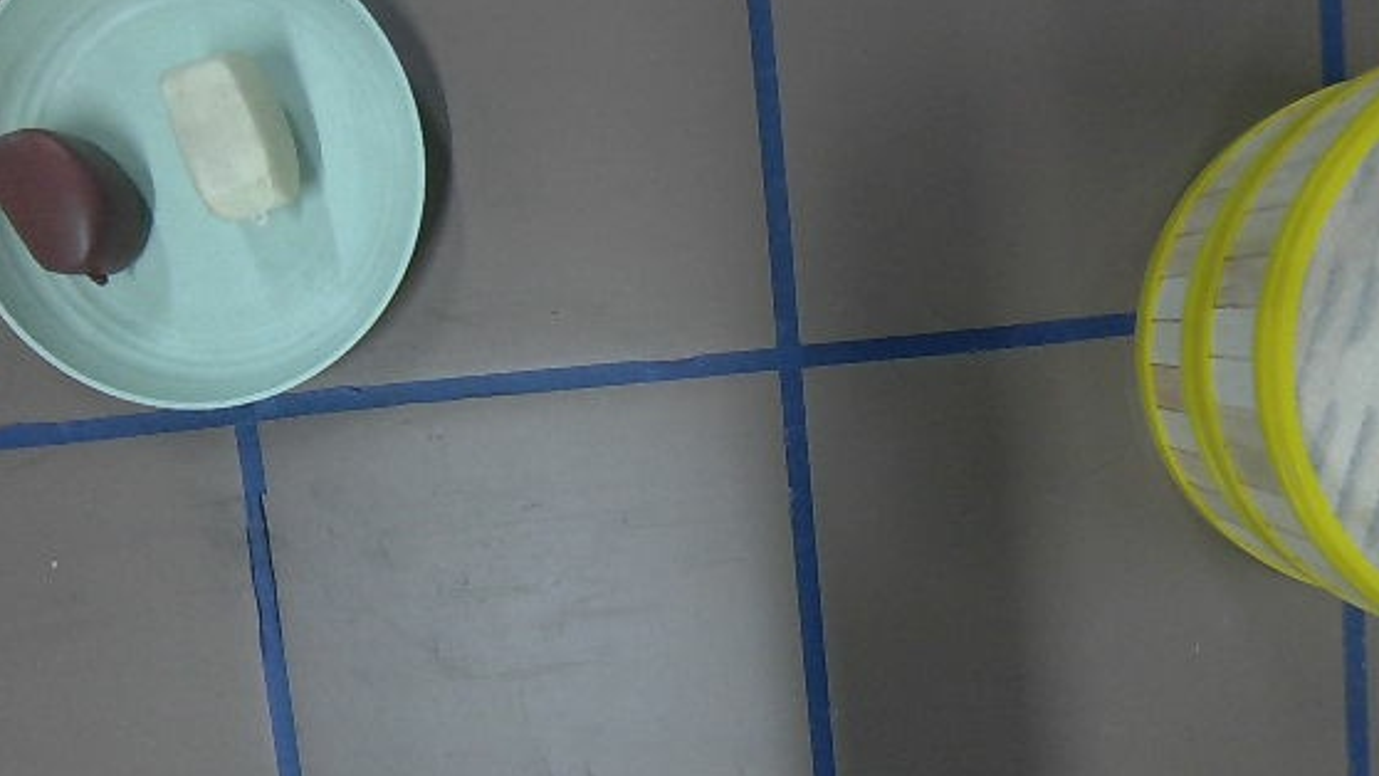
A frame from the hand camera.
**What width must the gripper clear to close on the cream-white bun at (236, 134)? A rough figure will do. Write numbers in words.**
four centimetres

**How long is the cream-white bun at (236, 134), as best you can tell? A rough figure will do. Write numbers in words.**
six centimetres

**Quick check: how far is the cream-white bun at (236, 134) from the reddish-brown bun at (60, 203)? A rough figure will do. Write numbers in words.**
eight centimetres

